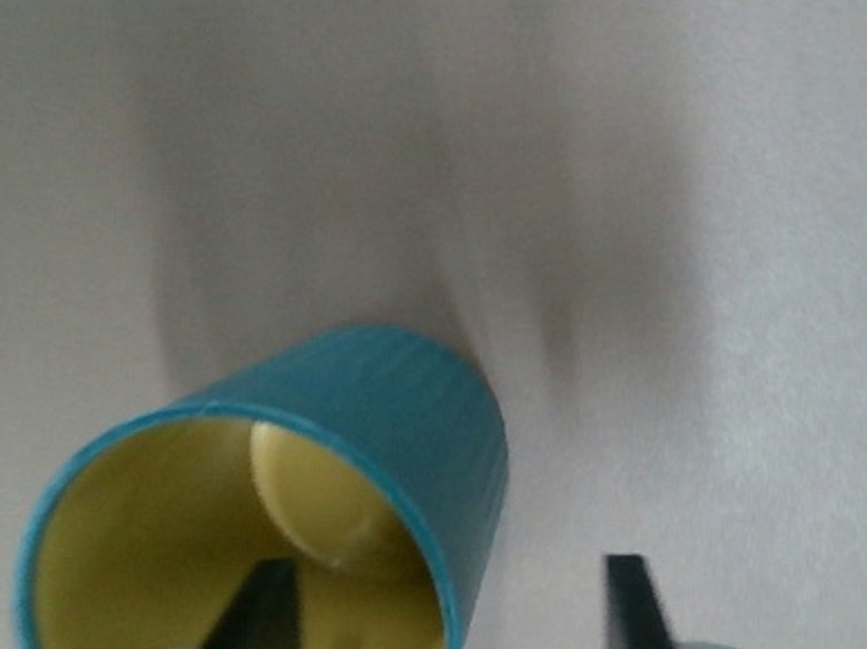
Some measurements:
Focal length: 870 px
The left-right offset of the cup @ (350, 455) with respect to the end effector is 0.013m to the left.
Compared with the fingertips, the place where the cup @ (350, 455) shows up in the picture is higher.
